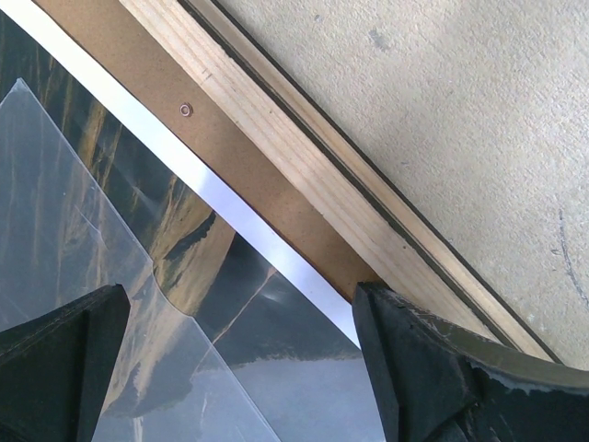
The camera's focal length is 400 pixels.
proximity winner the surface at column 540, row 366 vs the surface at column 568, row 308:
The surface at column 540, row 366.
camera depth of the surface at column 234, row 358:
7.2 inches.
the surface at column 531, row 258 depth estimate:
5.4 inches.
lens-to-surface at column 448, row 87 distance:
5.1 inches.
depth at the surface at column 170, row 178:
6.5 inches.
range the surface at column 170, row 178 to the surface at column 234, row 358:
3.5 inches.
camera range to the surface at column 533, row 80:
4.9 inches.
